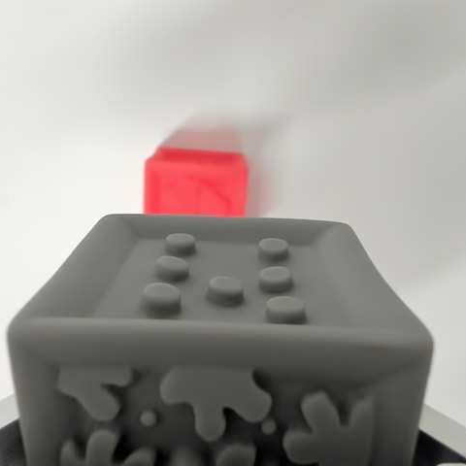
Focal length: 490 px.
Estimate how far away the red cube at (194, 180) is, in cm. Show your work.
Real size ≈ 5.3 cm
Opposite edges: (144, 179), (246, 183)
Size in the image = √((246 - 144)² + (183 - 179)²) = 102 px
Depth = focal length × real size / size in the image = 490 × 5.3 / 102 = 25.5 cm
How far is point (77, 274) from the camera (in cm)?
8.2
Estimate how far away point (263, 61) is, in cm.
28.8
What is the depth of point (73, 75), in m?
0.29
